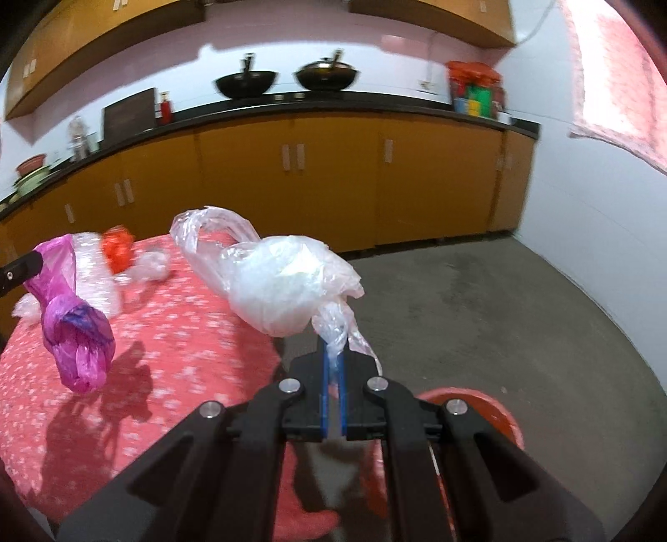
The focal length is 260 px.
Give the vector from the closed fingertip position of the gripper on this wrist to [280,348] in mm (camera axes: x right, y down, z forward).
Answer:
(-179, 229, 725)

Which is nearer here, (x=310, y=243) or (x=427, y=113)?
(x=310, y=243)

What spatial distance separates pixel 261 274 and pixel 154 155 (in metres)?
1.061

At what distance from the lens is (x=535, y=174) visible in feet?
3.980

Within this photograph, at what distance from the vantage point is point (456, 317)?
3.077ft

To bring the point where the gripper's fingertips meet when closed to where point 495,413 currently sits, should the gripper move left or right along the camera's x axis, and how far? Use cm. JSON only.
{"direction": "right", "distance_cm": 31.1}

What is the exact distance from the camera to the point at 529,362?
0.699 m

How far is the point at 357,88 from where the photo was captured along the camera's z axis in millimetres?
1293

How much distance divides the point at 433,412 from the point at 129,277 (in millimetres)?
388

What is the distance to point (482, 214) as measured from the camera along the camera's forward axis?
1.334 metres

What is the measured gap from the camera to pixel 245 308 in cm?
11.7

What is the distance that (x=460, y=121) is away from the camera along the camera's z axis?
993mm

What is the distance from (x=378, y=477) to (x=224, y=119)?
3.704 ft

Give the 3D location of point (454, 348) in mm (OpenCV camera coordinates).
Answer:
(436, 272, 808)

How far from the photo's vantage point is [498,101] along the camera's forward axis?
47.04 inches

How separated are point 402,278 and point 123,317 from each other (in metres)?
1.098

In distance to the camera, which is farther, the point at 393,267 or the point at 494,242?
the point at 494,242

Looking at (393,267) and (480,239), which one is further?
(480,239)

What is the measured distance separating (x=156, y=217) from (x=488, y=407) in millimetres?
1290

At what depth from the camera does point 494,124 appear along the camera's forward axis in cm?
101.8

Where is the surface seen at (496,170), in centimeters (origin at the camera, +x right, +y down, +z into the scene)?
(95.8, -59.3, 118.3)

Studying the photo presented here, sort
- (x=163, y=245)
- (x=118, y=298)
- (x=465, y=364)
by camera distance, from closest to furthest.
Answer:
(x=118, y=298) < (x=163, y=245) < (x=465, y=364)

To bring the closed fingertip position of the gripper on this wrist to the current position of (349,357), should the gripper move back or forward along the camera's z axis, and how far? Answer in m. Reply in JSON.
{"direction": "back", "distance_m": 0.035}

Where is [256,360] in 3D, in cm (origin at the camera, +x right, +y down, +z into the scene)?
(-11.9, 13.9, 37.5)

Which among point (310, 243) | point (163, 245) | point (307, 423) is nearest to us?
point (307, 423)

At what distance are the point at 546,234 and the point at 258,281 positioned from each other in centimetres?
184.8

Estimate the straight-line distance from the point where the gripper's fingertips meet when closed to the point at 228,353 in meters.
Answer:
0.165
